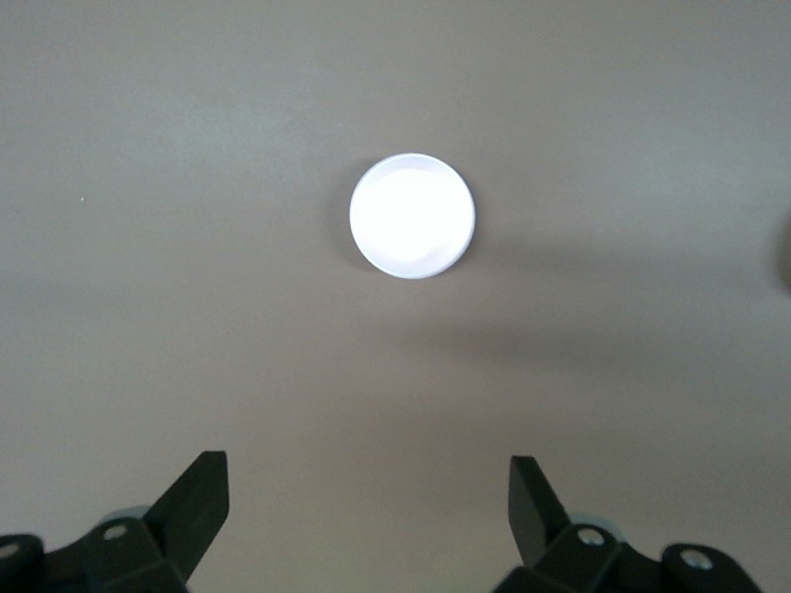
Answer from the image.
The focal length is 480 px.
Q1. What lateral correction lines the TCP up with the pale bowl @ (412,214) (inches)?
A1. 0.9 inches to the right.

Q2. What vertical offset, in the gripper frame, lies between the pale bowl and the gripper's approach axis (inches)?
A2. 4.8 inches up.

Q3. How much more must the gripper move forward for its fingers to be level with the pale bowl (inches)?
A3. 13.6 inches.

